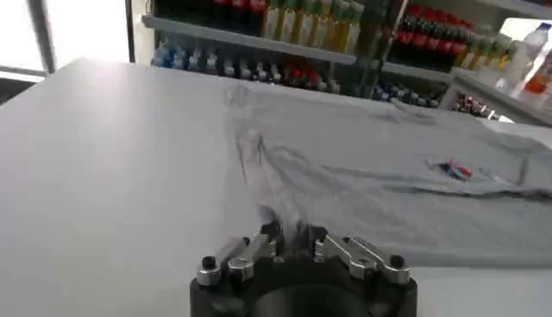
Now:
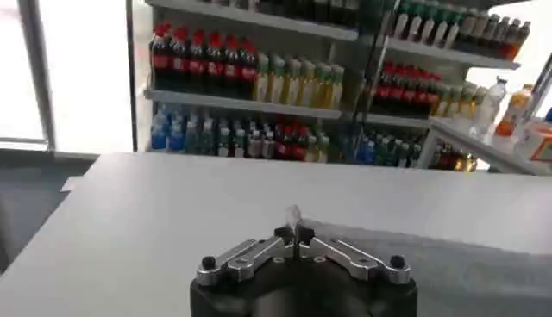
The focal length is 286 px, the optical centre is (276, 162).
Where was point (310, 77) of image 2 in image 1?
[326, 13]
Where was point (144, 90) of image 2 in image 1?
[143, 17]
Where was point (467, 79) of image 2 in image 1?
[502, 31]
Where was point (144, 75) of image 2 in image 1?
[143, 2]
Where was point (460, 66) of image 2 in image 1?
[495, 13]
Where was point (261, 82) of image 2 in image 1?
[271, 16]
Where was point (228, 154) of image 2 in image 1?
hidden
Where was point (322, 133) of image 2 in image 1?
[333, 81]
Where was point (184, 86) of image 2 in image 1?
[186, 15]
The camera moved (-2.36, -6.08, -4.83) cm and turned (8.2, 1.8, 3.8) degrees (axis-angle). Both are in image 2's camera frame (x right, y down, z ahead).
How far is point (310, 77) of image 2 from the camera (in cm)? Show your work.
Match in image 1: (326, 13)
Lens distortion: small
Corrected for the turn = (326, 13) rotated by (-8.2, -1.8, -3.8) degrees = (306, 60)
Shift in y = 60 - 77 = -17 px
Pixels from centre = 60 - 162 = -102 px
Depth = (focal length × move down - pixels from centre × move ahead) / shift = (286 × (-6.08) - (-102) × (-4.83)) / (-17) = (-1738.88 - 492.66) / (-17) = -2231.54 / (-17) = 131.3 cm
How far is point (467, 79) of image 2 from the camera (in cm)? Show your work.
Match in image 1: (502, 31)
Lens distortion: small
Corrected for the turn = (502, 31) rotated by (-8.2, -1.8, -3.8) degrees = (469, 67)
Shift in y = 67 - 79 = -12 px
Pixels from centre = 67 - 162 = -95 px
Depth = (focal length × move down - pixels from centre × move ahead) / shift = (286 × (-6.08) - (-95) × (-4.83)) / (-12) = (-1738.88 - 458.85) / (-12) = -2197.73 / (-12) = 183.1 cm
